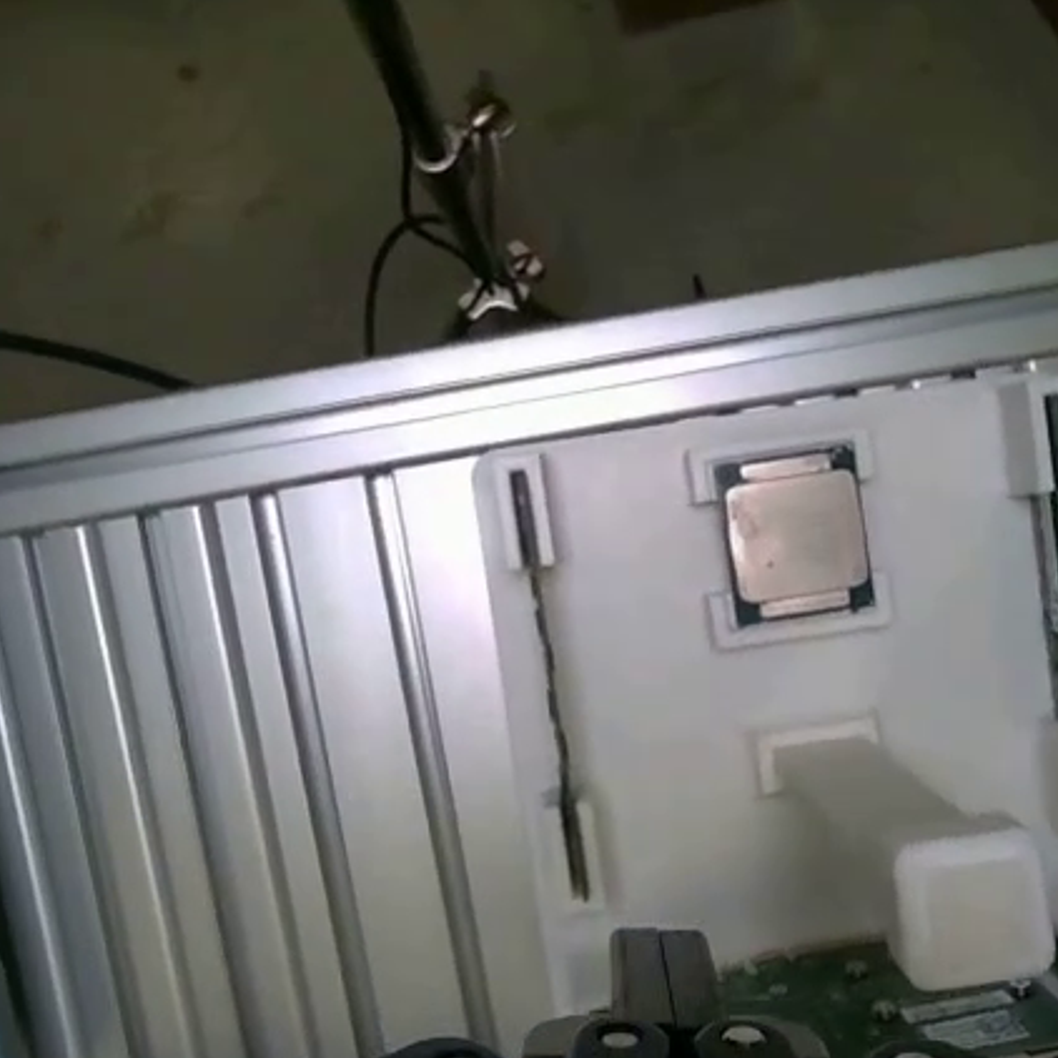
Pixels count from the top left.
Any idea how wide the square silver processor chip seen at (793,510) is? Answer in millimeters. roughly 43 millimeters
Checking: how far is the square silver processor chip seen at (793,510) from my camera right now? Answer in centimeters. roughly 31.0 centimeters
